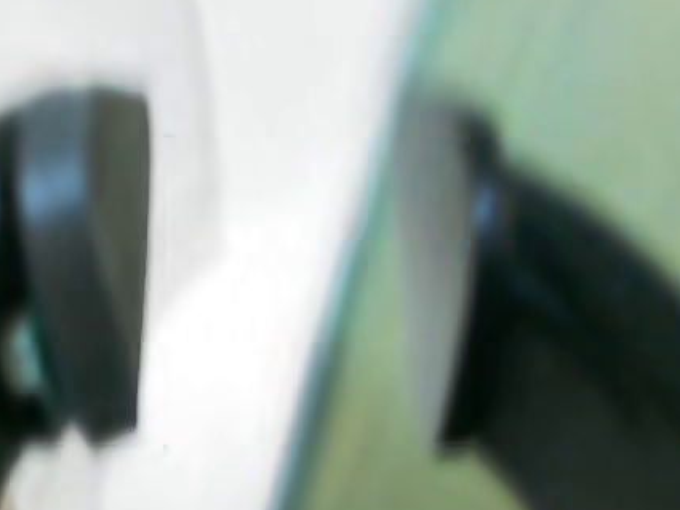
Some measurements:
Tell me if the spot at (570, 453) is beyond 3.7 cm from the camera. Yes or no?
Yes.
Distance from camera to the spot at (255, 8): does it exceed 50 cm? Yes or no?
No.
How much deeper does the spot at (162, 178) sit in the image than the spot at (637, 493) (centimetres)?
17.8 cm.
Let me know the depth of the spot at (476, 2). Measure in centimetres.
29.3 cm.
From this vantage point, how far off is the spot at (296, 258) (centimetres)?
28.3 cm.
Give the depth of the spot at (637, 334) relative to the camera. Measure in centimetres.
7.4 cm.
What's the spatial distance between the spot at (476, 2) and the spot at (296, 258) (centimetres)?
10.4 cm.
